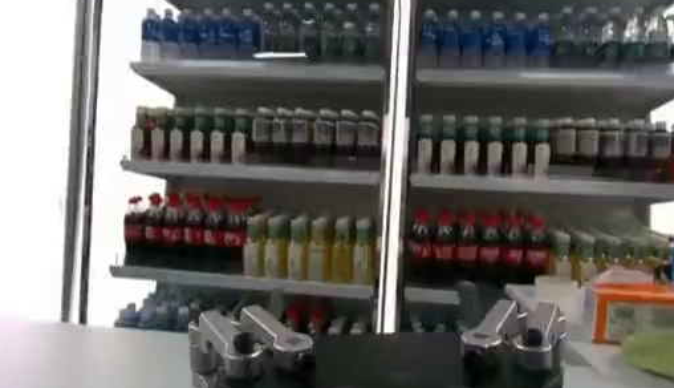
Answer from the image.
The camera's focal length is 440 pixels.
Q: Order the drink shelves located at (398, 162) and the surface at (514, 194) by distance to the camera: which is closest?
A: The drink shelves located at (398, 162)
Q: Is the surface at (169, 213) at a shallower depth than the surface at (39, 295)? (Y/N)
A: Y
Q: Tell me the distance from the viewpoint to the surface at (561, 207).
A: Around 1.62 meters
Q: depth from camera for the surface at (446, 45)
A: Around 1.43 meters
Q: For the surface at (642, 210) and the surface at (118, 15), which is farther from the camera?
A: The surface at (118, 15)
